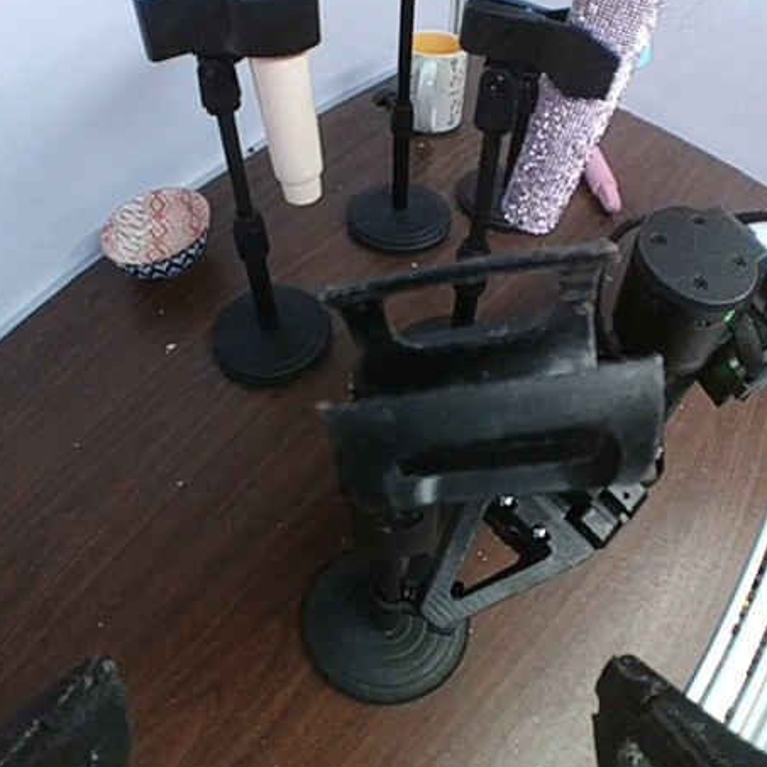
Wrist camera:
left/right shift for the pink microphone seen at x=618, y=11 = right by 11.2 cm
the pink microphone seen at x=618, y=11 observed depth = 19.2 cm
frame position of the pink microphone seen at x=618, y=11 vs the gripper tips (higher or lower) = higher
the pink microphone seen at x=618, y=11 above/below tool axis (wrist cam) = up by 16.4 cm
